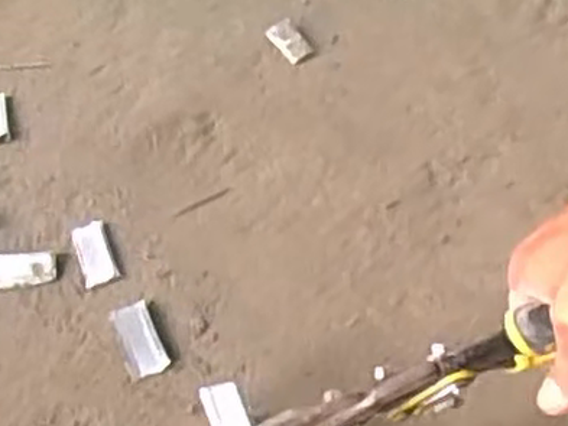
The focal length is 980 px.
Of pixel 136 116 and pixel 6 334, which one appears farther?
pixel 136 116

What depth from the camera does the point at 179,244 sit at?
587mm

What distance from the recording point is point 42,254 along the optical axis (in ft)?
1.876

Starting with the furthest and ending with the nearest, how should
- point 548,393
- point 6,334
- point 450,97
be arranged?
point 450,97
point 6,334
point 548,393

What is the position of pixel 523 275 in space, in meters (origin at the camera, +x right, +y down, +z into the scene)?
(0.108, 0.028, 0.449)

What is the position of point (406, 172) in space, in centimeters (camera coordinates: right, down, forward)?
(7.8, -2.6, 62.7)

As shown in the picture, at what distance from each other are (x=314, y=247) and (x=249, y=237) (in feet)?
0.131

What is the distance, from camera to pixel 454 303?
567 mm

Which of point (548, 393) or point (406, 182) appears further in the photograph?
point (406, 182)

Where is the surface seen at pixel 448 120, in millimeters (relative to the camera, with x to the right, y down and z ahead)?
(109, -61, 659)

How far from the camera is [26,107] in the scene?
64.8 centimetres

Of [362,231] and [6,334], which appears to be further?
[362,231]

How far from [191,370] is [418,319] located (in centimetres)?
13.1

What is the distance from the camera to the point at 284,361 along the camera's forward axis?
53.9cm

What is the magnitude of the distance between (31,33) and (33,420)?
307 millimetres

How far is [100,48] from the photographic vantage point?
0.689 metres

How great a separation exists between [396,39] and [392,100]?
0.062m

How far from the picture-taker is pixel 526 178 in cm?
62.9

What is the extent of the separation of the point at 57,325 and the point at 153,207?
9.7 cm

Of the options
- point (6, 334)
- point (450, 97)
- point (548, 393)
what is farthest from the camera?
point (450, 97)

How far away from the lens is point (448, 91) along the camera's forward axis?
0.680 m

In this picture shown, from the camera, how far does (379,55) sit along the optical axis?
69.7cm

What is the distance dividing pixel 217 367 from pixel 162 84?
21.8 centimetres
